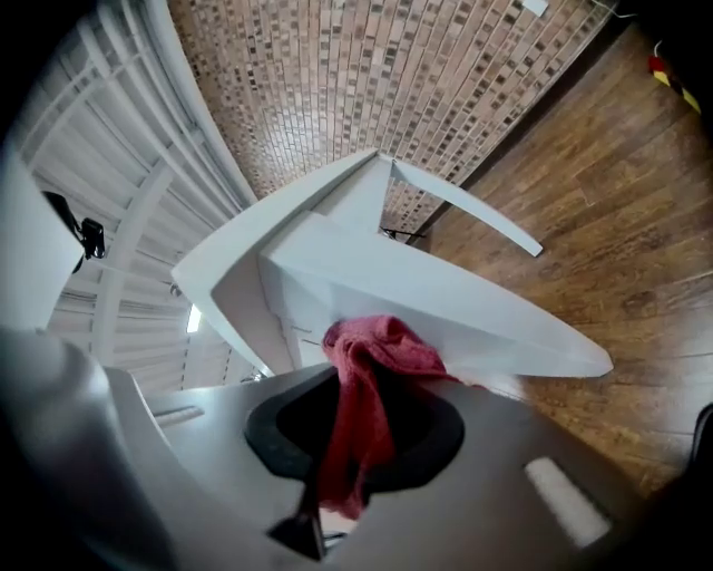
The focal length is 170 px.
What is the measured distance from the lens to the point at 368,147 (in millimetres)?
1085

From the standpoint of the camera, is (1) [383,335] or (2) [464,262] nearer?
(1) [383,335]

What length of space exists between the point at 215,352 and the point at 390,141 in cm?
456.0

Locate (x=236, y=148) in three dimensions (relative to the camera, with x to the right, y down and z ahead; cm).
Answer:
(-131.4, -140.1, 128.1)

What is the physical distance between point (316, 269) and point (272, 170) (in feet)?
7.017

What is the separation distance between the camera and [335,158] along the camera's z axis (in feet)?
4.154

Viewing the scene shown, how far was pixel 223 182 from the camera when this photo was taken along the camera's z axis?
1609 mm

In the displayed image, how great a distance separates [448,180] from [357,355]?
1.503m

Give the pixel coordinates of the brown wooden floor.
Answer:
[624,222]

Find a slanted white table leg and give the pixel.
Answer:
(469, 308)

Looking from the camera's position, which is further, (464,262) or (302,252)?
(464,262)

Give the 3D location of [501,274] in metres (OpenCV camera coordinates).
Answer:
(0.688, -0.025, 0.674)

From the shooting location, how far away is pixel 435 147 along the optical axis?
3.017 feet

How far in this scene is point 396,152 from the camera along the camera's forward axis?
1.058 meters

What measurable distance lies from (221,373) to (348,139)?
197.38 inches

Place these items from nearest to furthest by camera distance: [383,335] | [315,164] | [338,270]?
[338,270], [383,335], [315,164]

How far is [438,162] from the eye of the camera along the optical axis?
1.017m

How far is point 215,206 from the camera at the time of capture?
5.430 ft

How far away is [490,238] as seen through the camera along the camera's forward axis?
804mm
